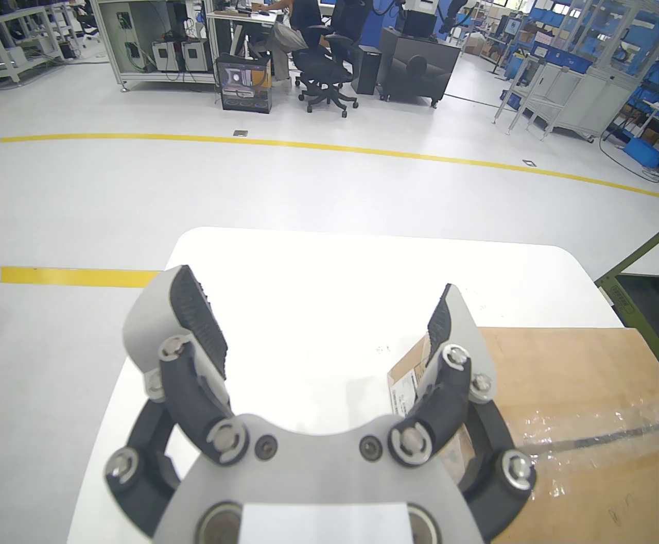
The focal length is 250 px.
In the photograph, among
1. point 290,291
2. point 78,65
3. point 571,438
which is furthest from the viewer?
point 78,65

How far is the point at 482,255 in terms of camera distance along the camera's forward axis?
561mm

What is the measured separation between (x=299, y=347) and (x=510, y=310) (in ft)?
1.396

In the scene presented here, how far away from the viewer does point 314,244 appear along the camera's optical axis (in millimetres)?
529

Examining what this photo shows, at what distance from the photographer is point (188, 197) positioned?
4.751 feet

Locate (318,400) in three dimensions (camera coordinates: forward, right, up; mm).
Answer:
(348, -3, -181)

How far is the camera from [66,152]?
1.567 meters

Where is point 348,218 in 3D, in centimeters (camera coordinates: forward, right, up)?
(152.3, 17.5, 34.1)

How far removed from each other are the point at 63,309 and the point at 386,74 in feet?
11.951

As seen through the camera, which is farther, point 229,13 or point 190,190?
point 229,13

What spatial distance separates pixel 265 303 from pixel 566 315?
61.7 cm

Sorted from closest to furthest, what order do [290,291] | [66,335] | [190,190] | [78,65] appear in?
1. [290,291]
2. [66,335]
3. [190,190]
4. [78,65]

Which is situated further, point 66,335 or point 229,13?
point 229,13

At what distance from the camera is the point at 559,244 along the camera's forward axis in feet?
5.416

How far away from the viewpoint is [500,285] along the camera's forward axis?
20.30 inches

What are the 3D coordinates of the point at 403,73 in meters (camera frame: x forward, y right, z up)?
(2.778, 0.981, 2.354)

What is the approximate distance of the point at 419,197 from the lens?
176.3cm

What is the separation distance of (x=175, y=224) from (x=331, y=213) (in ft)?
2.920

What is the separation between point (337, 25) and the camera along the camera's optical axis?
86.79 inches

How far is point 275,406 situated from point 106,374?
0.893m

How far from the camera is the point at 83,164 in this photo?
4.972 ft

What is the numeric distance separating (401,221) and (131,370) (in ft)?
5.054

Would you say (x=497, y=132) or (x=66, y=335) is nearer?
(x=66, y=335)
